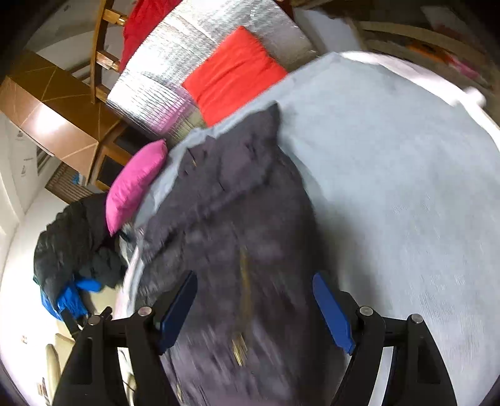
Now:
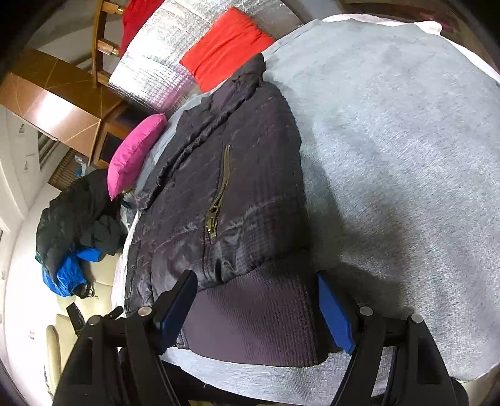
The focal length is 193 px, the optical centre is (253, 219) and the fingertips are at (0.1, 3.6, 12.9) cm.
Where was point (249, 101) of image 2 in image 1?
[268, 190]
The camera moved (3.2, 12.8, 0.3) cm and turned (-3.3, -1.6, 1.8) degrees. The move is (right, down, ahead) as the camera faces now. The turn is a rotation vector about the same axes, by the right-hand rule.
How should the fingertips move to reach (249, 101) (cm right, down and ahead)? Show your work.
Match in image 1: (268, 190)
Lens distortion: too large to triangulate
Depth by eye ≈ 26.0 cm
Right of the camera ≈ -0.6 cm
Down from the camera ≈ -18.6 cm
From the fingertips = (right, down, depth) − fingertips = (-0.6, -18.6, 26.0) − (0.1, 3.6, 12.9) = (-0.7, -22.2, 13.1) cm
Between the fingers? no
